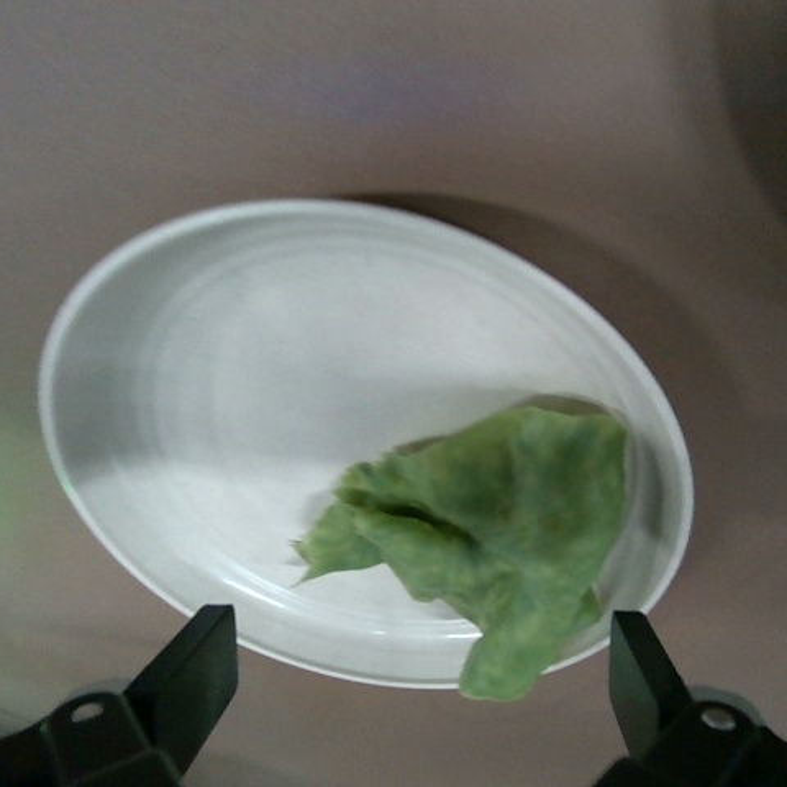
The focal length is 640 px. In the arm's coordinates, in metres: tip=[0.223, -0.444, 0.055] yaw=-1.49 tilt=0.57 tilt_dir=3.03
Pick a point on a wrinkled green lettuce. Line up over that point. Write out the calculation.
Wrinkled green lettuce: pixel (492, 525)
Where the gripper would land: (445, 521)
Gap right in the image: about 0.015 m
Gap up in the image: about 0.003 m
Image right, in the arm's axes = (cos(yaw), sin(yaw)) = (cos(-1.49), sin(-1.49)) = (0.081, -0.997)
Image up, in the arm's axes = (-sin(yaw), cos(yaw)) = (0.997, 0.081)
Move = gap right * image right + gap up * image up = 0.015 * (0.081, -0.997) + 0.003 * (0.997, 0.081) = (0.004, -0.015) m
Goal = tip + move = (0.223, -0.444) + (0.004, -0.015) = (0.227, -0.459) m
Distance to move = sqrt(0.004^2 + (-0.015)^2) = 0.016 m
Lined up to begin with (within 0.02 m)? 0.016 < 0.02, so yes
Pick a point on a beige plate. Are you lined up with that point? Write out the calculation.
Beige plate: pixel (232, 377)
Where the gripper would land: (445, 521)
Gap right in the image: about -0.068 m
Gap up in the image: about 0.037 m
Image right, in the arm's axes = (cos(yaw), sin(yaw)) = (cos(-1.49), sin(-1.49)) = (0.081, -0.997)
Image up, in the arm's axes = (-sin(yaw), cos(yaw)) = (0.997, 0.081)
Move = gap right * image right + gap up * image up = -0.068 * (0.081, -0.997) + 0.037 * (0.997, 0.081) = (0.031, 0.071) m
Goal = tip + move = (0.223, -0.444) + (0.031, 0.071) = (0.254, -0.373) m
Distance to move = sqrt(0.031^2 + 0.071^2) = 0.077 m
Lined up (within 0.02 m)? 0.077 >= 0.02, so no
